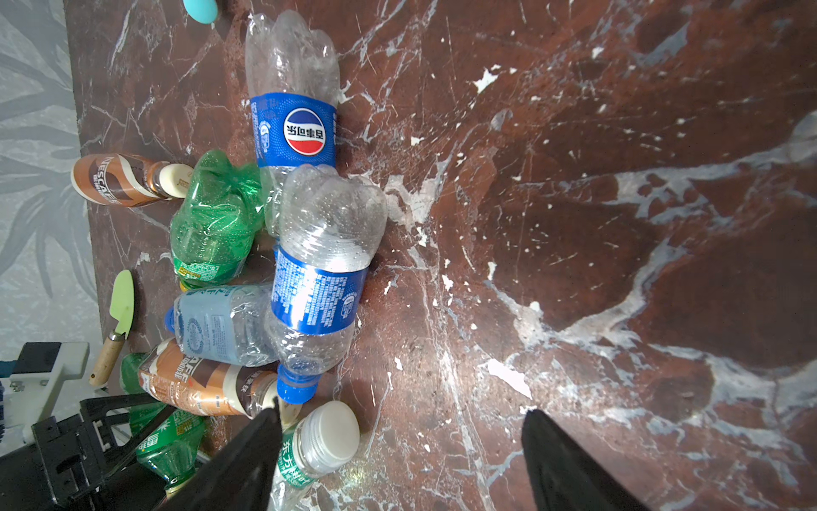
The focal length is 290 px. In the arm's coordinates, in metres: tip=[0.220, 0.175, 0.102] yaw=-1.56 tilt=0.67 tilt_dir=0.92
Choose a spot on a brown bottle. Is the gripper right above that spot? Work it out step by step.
Brown bottle: pixel (115, 179)
Spot straight below the gripper: (477, 336)
Gap right in the image ~ -0.375 m
Gap up in the image ~ 0.113 m
Image right, in the arm's axes = (cos(yaw), sin(yaw)) = (cos(-1.56), sin(-1.56)) = (0.011, -1.000)
Image up, in the arm's axes = (-sin(yaw), cos(yaw)) = (1.000, 0.011)
Move = gap right * image right + gap up * image up = -0.375 * (0.011, -1.000) + 0.113 * (1.000, 0.011) = (0.109, 0.376) m
Goal = tip + move = (0.220, 0.175) + (0.109, 0.376) = (0.329, 0.551) m
Distance to move = sqrt(0.109**2 + 0.376**2) = 0.391 m
Lined up (within 0.02 m)? 0.391 >= 0.02, so no
